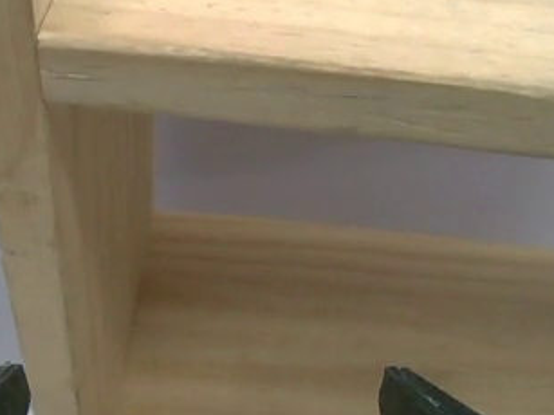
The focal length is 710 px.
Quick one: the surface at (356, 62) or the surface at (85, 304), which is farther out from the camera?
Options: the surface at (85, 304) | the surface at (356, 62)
the surface at (85, 304)
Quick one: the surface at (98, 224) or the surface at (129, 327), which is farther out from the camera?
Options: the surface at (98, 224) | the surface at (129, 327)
the surface at (129, 327)
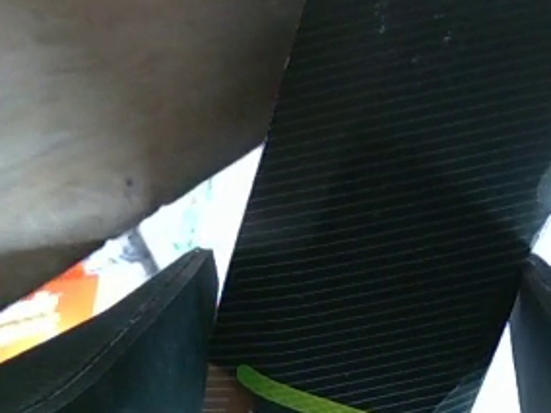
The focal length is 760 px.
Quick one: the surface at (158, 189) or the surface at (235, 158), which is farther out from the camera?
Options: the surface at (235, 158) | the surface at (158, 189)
the surface at (235, 158)
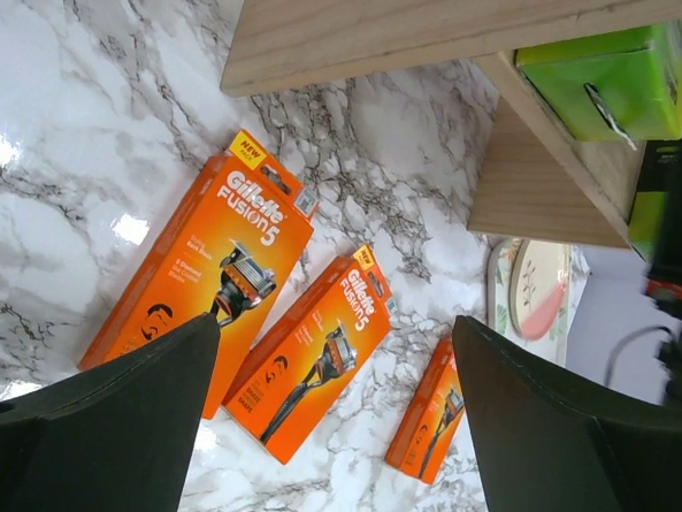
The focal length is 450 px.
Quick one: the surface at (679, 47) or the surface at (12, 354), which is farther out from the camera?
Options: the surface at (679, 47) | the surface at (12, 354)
the surface at (12, 354)
